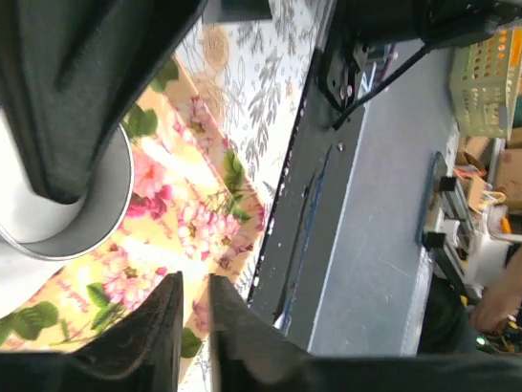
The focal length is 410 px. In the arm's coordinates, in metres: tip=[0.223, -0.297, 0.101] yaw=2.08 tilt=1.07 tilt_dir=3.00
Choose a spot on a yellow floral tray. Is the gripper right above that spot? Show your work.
Yellow floral tray: pixel (190, 229)
Spot straight below the gripper: (69, 258)
Error right in the picture ≈ 0.089 m
Error up in the picture ≈ 0.008 m
Picture right, in the arm's axes = (cos(yaw), sin(yaw)) = (cos(2.08), sin(2.08)) = (-0.487, 0.873)
Picture up, in the arm's axes = (-sin(yaw), cos(yaw)) = (-0.873, -0.487)
Move = error right × picture right + error up × picture up = 0.089 × (-0.487, 0.873) + 0.008 × (-0.873, -0.487) = (-0.050, 0.074) m
Target = tip + move = (0.223, -0.297) + (-0.050, 0.074) = (0.173, -0.223) m
Length of the move = √((-0.050)² + 0.074²) = 0.089 m
Lined up (within 0.02 m)? 0.089 ≥ 0.02, so no
